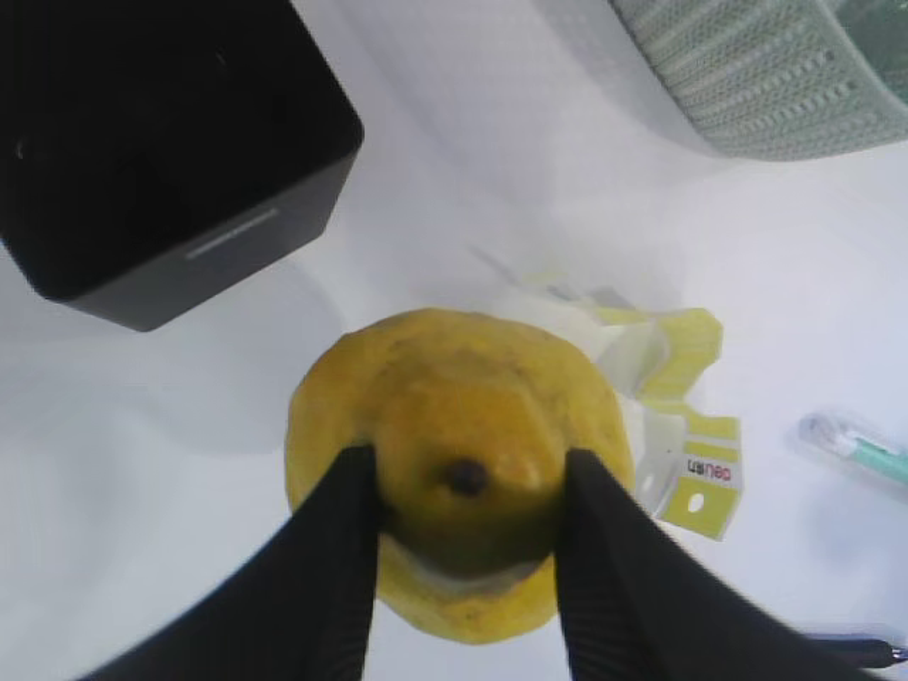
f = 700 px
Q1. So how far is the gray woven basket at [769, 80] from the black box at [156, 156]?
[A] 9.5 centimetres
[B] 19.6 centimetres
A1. B

